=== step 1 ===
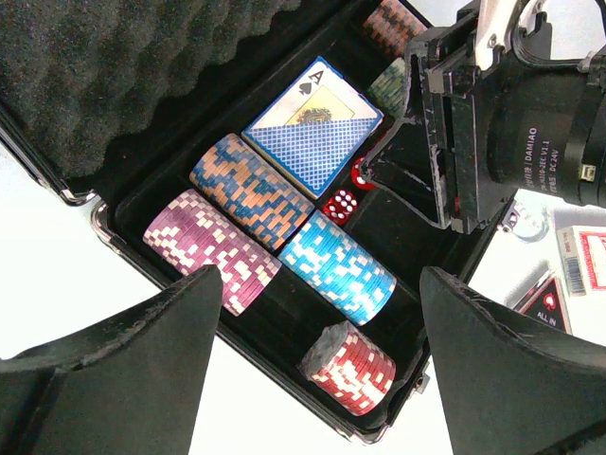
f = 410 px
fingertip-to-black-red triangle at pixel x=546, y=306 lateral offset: 7.7 in to the right.
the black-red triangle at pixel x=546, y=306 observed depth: 13.8 in.
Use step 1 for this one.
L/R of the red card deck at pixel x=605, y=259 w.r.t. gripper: Right.
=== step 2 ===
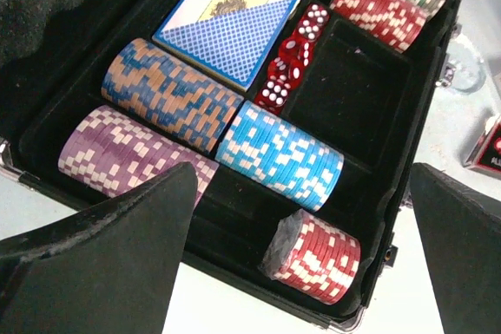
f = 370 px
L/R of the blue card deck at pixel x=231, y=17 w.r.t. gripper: Left.
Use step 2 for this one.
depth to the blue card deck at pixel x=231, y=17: 9.7 in.
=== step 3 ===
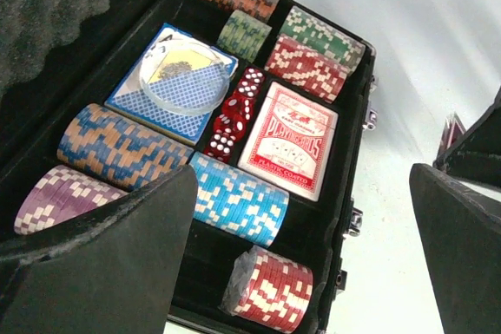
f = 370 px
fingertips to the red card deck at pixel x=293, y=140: 5.8 in.
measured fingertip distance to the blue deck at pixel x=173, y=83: 6.3 in.
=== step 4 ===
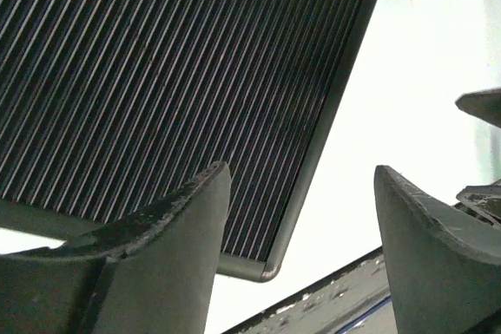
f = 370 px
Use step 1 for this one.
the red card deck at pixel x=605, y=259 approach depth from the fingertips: 5.3 in.
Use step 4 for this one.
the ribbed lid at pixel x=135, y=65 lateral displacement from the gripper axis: 3.3 in to the left.
